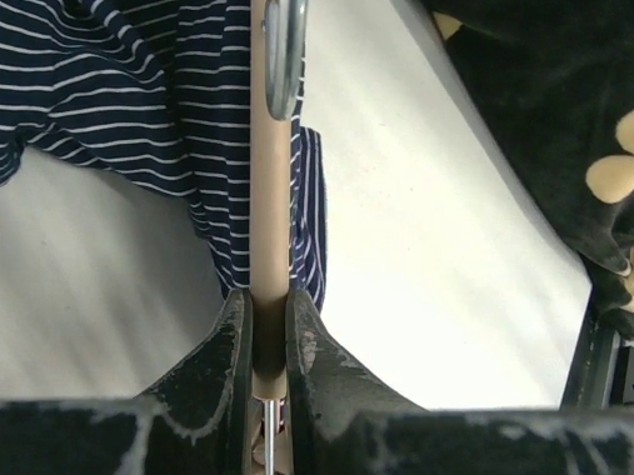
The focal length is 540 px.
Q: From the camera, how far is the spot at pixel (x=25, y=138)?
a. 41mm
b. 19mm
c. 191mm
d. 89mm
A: c. 191mm
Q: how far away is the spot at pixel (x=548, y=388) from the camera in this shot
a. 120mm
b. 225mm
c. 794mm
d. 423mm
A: d. 423mm
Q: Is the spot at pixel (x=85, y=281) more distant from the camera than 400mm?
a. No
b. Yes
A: a. No
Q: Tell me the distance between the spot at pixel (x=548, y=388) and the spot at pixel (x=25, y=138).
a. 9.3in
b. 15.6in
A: b. 15.6in
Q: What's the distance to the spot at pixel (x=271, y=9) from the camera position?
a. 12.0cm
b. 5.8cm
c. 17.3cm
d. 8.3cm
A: a. 12.0cm
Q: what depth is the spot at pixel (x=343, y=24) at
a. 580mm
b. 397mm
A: b. 397mm
